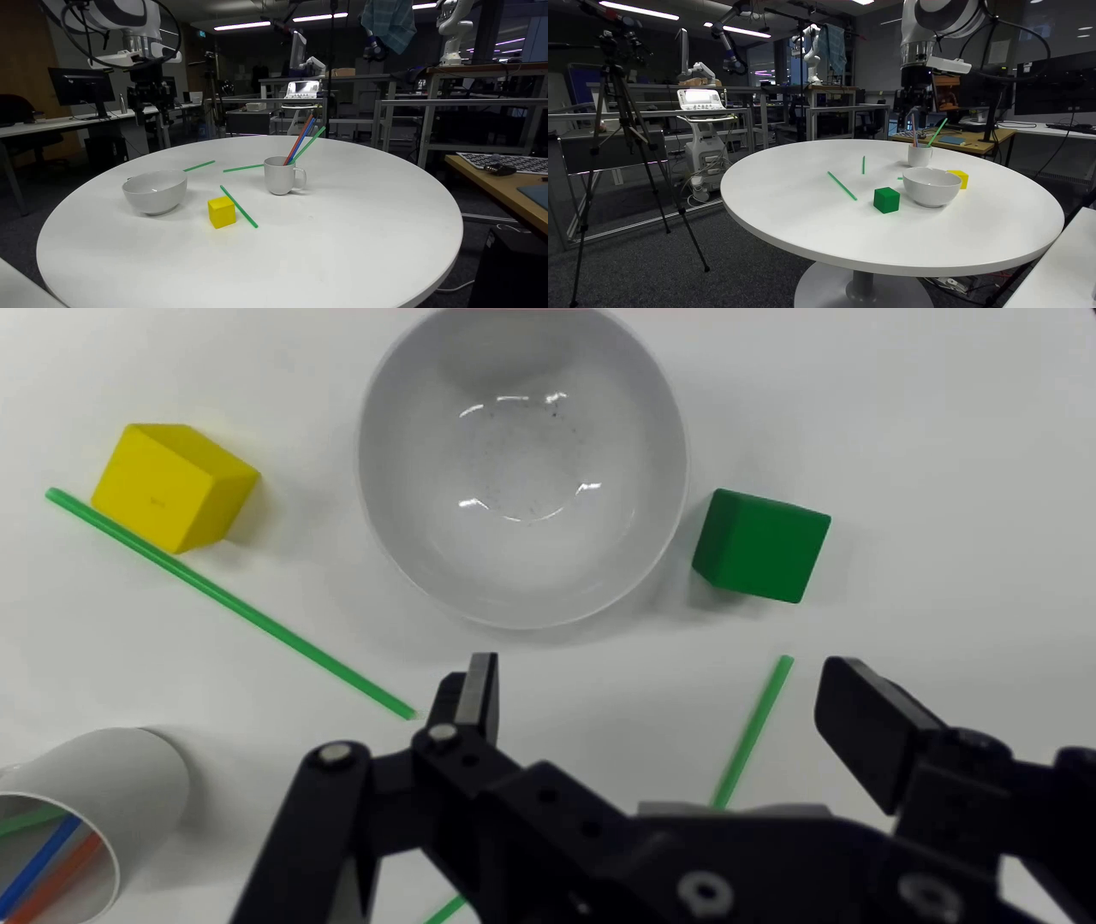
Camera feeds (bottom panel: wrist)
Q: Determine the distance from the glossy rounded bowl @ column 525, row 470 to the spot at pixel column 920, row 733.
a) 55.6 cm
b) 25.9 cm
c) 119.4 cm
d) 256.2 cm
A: b)
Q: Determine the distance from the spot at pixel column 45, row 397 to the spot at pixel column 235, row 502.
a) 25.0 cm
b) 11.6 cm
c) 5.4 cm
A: b)
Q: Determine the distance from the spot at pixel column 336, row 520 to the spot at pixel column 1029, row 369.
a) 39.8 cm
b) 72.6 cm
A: a)
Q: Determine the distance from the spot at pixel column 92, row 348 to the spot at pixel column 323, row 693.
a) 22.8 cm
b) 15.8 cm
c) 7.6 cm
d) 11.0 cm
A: a)
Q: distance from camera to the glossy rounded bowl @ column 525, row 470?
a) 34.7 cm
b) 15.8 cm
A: a)
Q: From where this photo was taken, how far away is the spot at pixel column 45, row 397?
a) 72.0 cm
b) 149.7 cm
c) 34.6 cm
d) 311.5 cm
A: c)
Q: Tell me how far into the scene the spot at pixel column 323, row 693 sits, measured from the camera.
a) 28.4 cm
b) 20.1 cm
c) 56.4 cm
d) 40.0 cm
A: d)
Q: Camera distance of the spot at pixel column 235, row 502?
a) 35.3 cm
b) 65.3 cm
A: a)
